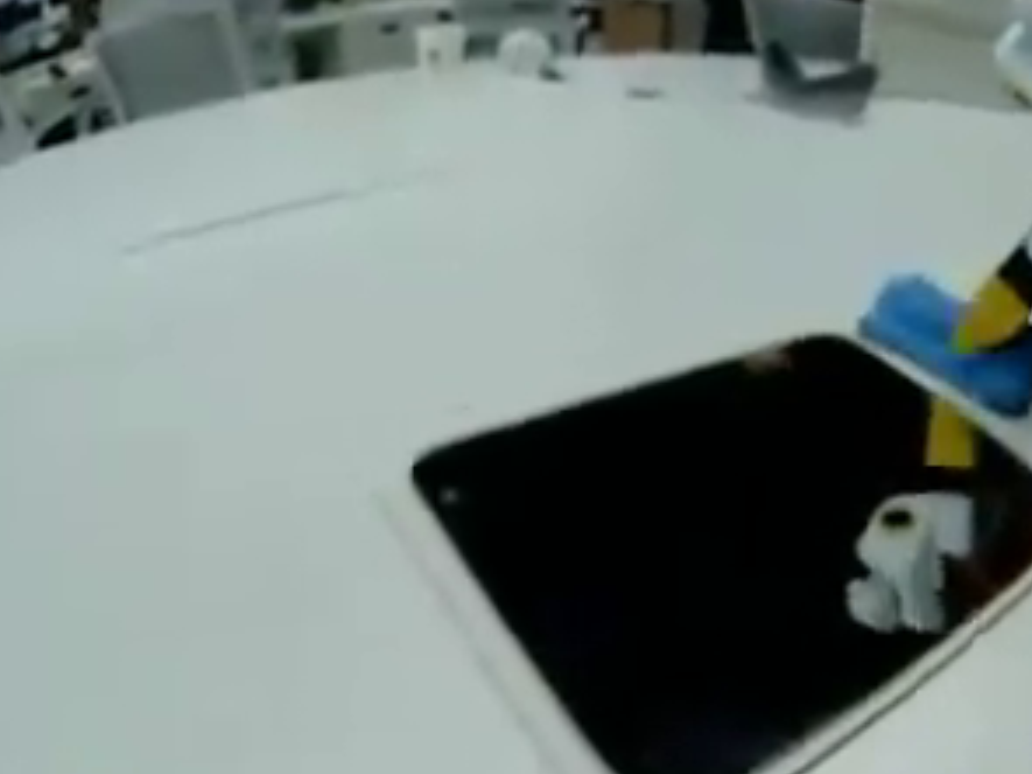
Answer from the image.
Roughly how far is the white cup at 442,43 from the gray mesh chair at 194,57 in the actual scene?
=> 1281 mm
